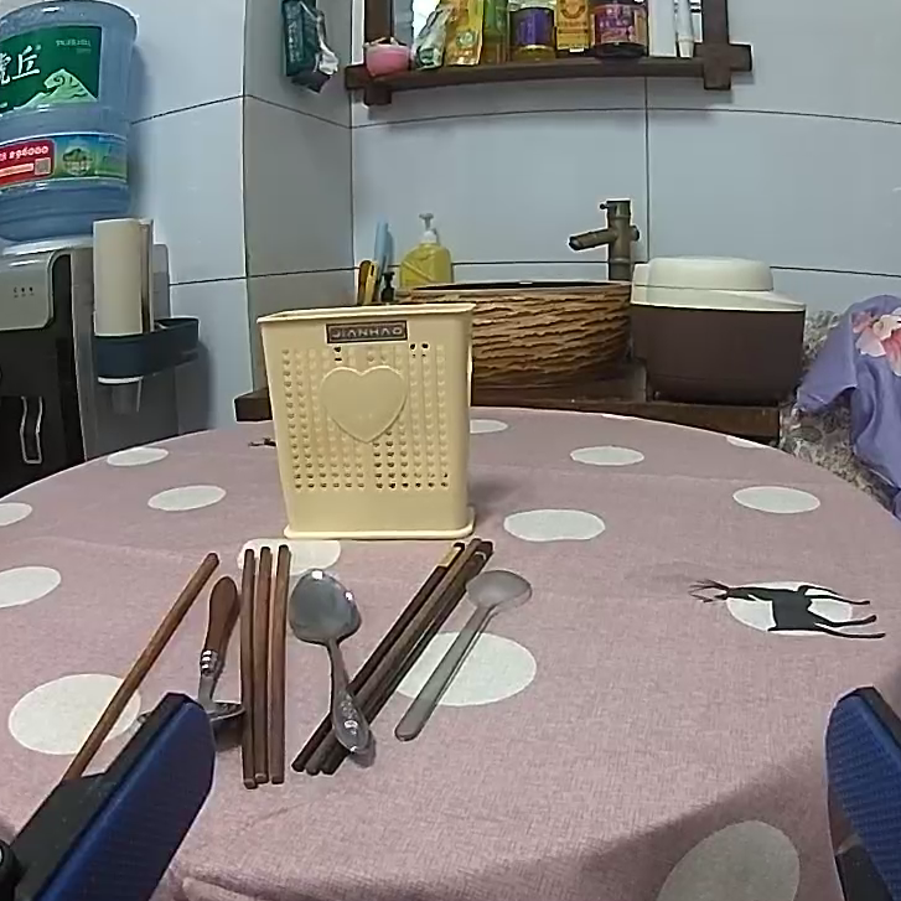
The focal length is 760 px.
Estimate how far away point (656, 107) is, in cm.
128.0
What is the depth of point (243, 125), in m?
1.050
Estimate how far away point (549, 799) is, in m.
0.258
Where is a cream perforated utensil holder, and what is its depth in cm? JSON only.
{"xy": [367, 392], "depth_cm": 48.6}
